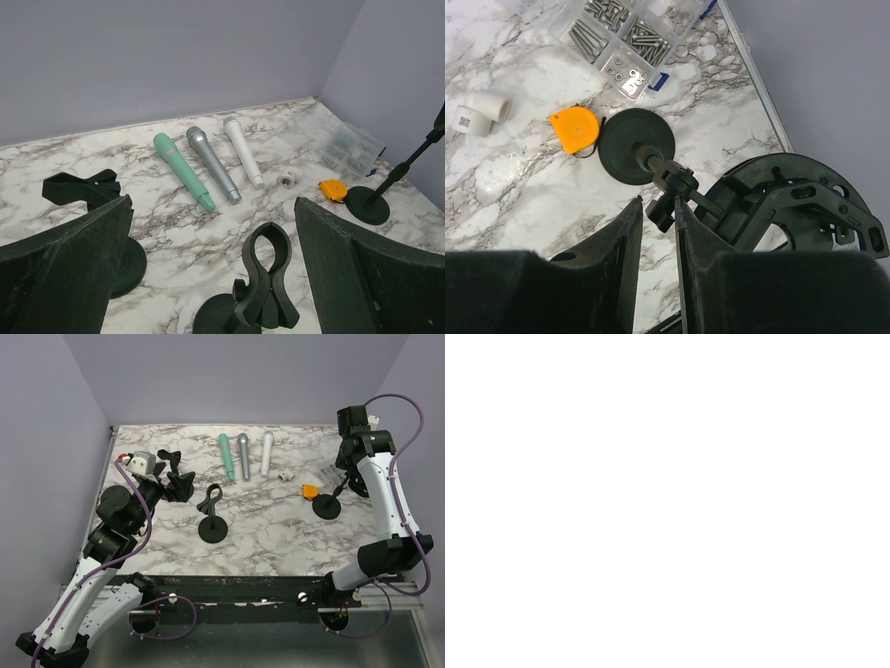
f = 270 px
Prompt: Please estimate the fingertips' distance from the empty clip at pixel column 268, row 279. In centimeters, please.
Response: 14.5 cm

